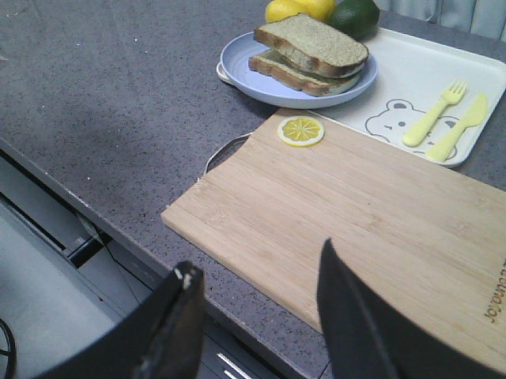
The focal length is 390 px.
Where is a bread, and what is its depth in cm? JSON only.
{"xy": [315, 47], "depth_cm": 52.9}
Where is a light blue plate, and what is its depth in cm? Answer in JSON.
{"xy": [264, 88], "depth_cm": 56.0}
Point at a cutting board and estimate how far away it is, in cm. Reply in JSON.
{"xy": [415, 227], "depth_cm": 38.8}
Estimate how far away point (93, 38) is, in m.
0.72
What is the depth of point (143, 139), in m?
0.52
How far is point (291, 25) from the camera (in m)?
0.57
